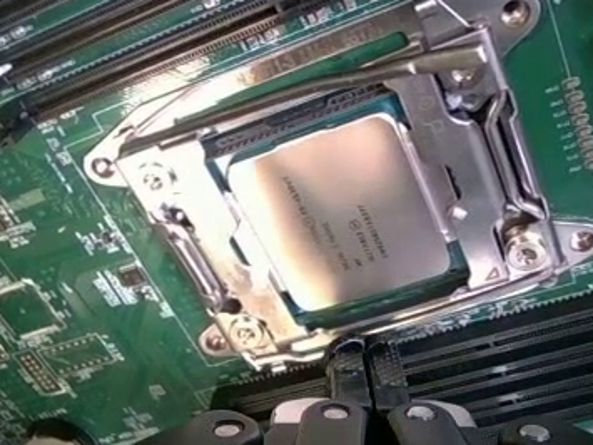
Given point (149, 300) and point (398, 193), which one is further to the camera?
point (149, 300)

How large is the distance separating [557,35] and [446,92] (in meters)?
0.024

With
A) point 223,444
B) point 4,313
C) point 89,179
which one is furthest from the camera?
point 4,313

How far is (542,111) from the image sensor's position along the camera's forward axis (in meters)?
0.131

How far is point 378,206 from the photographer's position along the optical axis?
0.139m

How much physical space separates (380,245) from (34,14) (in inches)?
3.38

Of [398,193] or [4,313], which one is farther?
[4,313]

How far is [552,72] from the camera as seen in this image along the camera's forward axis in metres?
0.127

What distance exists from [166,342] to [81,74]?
77 mm

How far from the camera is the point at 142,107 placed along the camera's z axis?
0.458 feet

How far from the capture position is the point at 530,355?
16.5 centimetres

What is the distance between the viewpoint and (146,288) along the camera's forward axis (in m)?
0.169

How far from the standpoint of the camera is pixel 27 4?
12.7cm

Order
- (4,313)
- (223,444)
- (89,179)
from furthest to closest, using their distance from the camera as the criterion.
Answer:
1. (4,313)
2. (89,179)
3. (223,444)

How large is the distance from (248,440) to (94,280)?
8.4 centimetres

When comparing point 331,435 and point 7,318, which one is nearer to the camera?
point 331,435

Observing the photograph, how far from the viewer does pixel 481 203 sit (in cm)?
13.7

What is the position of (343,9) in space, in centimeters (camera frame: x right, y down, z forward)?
(0.9, -4.1, 12.3)

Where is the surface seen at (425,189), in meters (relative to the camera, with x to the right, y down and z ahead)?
(0.027, -0.007, 0.136)

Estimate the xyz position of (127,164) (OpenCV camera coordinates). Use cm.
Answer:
(-3.7, -1.3, 14.3)

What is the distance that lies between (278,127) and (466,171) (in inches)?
1.56

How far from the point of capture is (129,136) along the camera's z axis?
0.470ft
